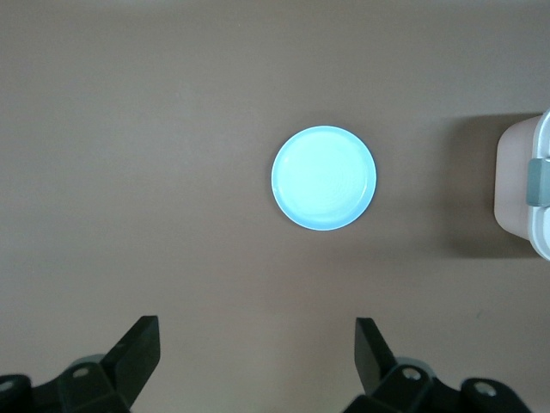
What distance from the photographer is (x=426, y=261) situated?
2.054 ft

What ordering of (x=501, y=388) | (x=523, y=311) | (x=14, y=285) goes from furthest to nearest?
(x=14, y=285)
(x=523, y=311)
(x=501, y=388)

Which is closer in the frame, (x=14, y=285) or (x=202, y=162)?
(x=202, y=162)

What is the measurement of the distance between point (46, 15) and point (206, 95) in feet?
1.069

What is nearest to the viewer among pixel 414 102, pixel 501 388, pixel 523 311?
pixel 501 388

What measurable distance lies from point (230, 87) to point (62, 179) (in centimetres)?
37.4

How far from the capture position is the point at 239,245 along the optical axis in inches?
25.23

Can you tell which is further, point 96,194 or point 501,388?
point 96,194

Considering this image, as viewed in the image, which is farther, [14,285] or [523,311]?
[14,285]

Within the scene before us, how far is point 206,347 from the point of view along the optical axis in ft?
2.204

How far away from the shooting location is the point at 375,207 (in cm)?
61.8

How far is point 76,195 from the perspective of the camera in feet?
2.118

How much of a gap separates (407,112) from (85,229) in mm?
651

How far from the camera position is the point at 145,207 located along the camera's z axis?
0.641 metres

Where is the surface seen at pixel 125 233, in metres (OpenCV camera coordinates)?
(-0.299, 0.046, 0.650)

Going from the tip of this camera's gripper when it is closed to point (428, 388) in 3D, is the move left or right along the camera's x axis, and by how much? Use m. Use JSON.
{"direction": "right", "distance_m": 0.055}

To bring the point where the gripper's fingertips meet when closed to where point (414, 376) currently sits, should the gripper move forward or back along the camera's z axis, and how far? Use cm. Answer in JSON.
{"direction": "back", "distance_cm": 6.1}

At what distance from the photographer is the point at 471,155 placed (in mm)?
596

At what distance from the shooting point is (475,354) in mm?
644

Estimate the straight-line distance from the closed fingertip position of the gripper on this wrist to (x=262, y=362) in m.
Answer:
0.562

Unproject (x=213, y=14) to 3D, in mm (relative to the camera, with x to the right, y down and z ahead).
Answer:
(-114, -349, 589)

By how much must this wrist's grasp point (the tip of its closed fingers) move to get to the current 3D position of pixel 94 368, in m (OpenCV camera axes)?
(-0.049, -0.011, -0.057)

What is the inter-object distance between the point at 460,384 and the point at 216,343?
19.33 inches

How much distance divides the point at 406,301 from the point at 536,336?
0.846 feet

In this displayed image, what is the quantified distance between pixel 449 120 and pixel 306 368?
54.5cm

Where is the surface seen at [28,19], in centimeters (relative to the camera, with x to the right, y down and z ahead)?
(-45.6, -34.9, 60.7)

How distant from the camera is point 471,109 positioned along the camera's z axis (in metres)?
0.586
